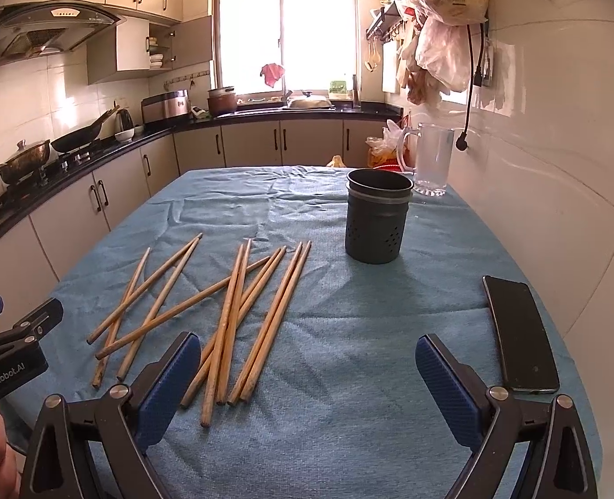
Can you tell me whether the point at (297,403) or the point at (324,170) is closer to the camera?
The point at (297,403) is nearer the lens.
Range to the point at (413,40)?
75.0 cm, roughly.
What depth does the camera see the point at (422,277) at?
I'd say 30.8 cm.
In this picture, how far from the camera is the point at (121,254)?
It's roughly 35.3 cm from the lens.
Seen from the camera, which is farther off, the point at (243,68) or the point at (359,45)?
Farther: the point at (243,68)
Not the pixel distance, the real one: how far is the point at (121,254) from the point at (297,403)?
It's about 35.1 cm.
